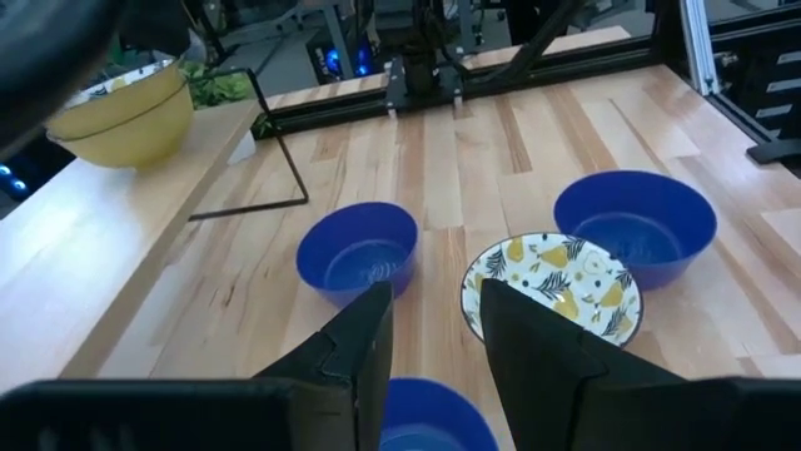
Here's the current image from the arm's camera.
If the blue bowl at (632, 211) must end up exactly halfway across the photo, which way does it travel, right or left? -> left
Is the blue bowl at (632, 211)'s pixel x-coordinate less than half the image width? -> no
